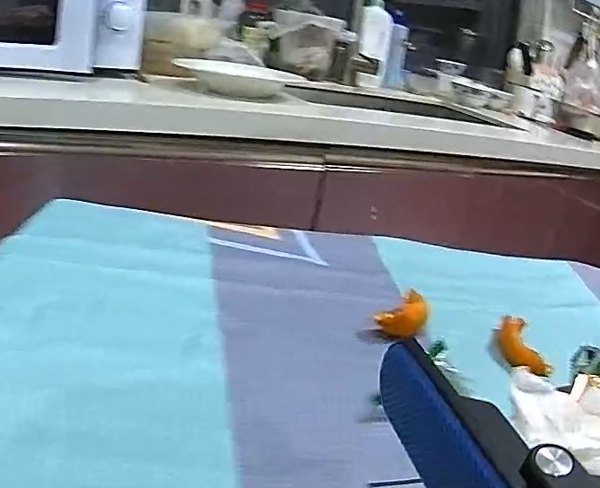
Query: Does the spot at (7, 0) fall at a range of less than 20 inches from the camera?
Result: nope
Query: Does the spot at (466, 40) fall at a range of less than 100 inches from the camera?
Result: yep
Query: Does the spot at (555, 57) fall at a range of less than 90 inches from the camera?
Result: yep
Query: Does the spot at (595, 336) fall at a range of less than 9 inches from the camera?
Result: nope
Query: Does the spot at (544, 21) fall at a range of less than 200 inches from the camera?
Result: yep
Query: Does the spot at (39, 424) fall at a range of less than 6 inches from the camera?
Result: nope
